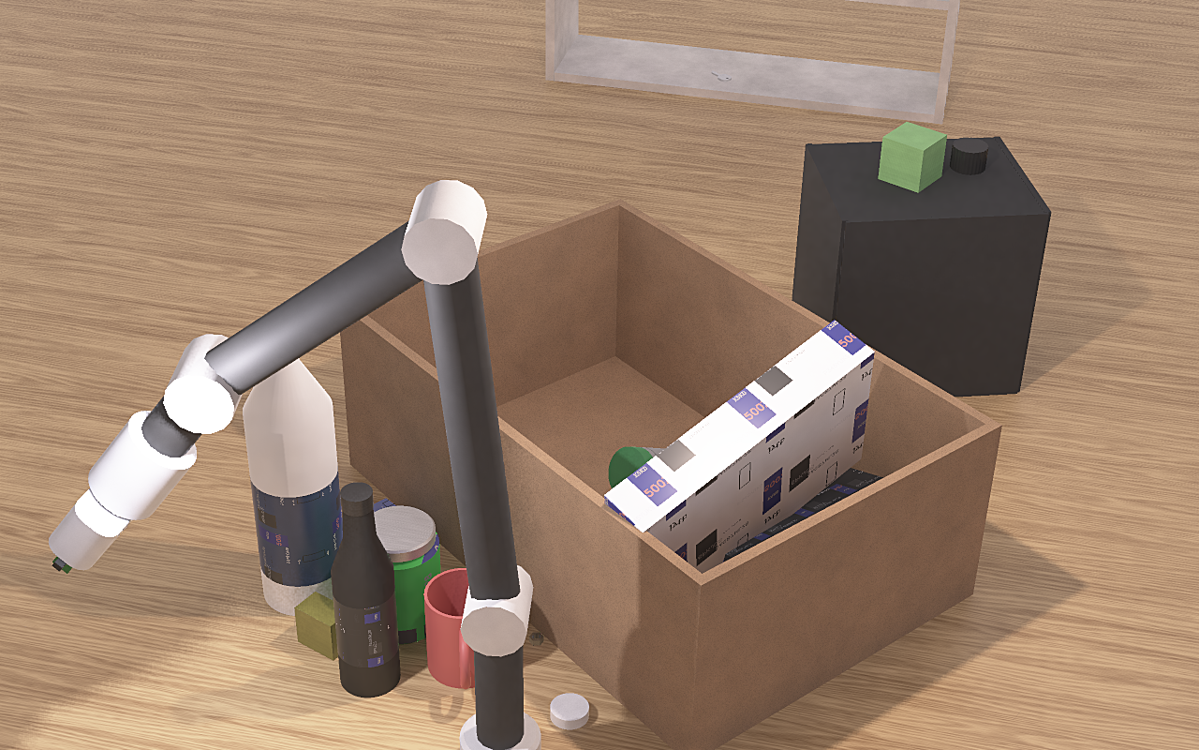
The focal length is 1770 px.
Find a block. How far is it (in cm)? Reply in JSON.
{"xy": [317, 624], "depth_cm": 176.8}
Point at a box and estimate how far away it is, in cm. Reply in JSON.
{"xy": [756, 453], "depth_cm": 167.4}
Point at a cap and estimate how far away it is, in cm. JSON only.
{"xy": [969, 156], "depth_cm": 212.7}
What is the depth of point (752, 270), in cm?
244.6
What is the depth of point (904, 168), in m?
2.098
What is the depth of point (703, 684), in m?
1.623
